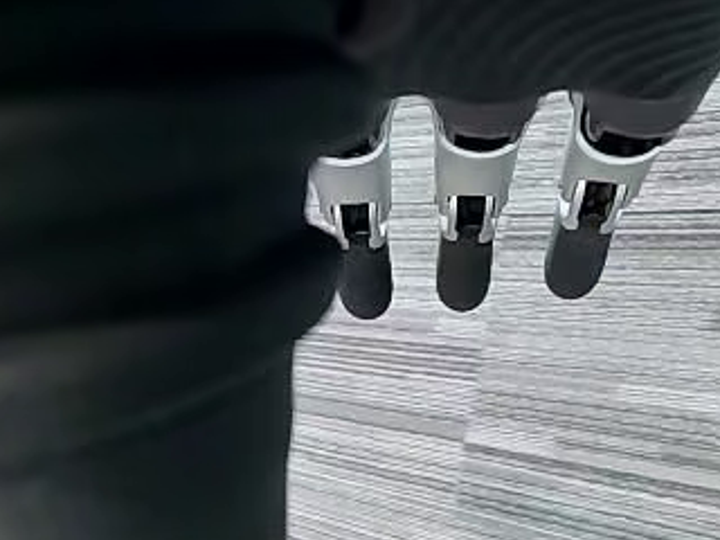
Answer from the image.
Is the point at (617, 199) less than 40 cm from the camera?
yes

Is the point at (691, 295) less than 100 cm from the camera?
yes

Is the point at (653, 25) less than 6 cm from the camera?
no

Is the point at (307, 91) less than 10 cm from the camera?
yes

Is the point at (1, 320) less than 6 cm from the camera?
yes

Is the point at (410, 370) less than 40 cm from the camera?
no

